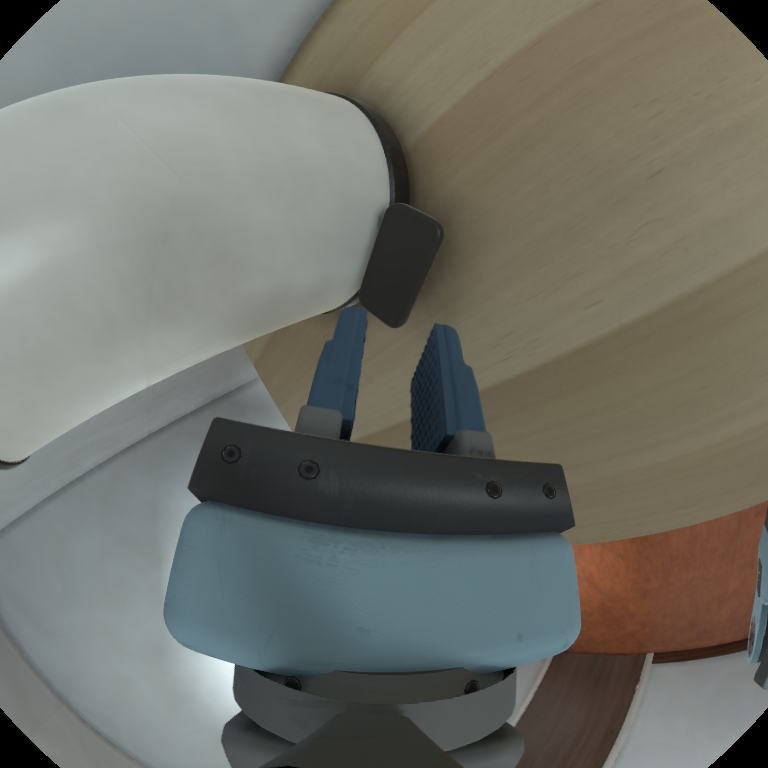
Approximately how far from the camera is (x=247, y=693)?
31mm

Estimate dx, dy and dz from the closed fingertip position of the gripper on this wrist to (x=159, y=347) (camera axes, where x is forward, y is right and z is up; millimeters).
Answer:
(5, -128, 5)

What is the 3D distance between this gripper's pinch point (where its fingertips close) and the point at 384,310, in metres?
0.115

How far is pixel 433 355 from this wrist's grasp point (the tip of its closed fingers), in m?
0.025

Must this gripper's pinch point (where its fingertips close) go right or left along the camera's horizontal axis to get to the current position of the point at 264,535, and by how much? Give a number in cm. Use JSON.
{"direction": "left", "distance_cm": 2.6}

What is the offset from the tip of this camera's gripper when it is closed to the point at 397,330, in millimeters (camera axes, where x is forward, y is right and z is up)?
(163, 10, 38)

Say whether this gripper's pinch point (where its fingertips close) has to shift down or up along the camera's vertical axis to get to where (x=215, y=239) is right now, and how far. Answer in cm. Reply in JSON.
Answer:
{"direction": "up", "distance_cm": 5.7}

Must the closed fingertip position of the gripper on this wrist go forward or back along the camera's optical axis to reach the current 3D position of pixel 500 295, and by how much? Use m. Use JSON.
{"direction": "forward", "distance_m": 0.084}

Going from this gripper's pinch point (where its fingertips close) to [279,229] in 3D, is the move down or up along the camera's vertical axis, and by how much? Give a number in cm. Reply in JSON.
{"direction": "up", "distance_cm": 7.3}

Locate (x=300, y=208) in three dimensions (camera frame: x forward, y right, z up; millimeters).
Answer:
(153, -49, 103)

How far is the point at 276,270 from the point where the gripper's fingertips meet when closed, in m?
0.095

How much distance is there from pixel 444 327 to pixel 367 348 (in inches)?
8.67

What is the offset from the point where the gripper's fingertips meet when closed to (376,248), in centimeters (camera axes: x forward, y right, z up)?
(8.4, -0.9, 8.8)

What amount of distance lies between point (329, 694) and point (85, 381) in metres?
0.170

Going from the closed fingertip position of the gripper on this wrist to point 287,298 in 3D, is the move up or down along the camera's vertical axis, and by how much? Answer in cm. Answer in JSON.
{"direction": "up", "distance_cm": 4.4}

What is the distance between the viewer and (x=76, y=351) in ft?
0.289

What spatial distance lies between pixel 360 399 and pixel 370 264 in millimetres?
191

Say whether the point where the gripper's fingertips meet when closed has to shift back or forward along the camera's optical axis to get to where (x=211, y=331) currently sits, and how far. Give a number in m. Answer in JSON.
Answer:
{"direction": "forward", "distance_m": 0.033}

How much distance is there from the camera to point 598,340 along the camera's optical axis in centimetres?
17.7

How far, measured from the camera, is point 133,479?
1.112 metres
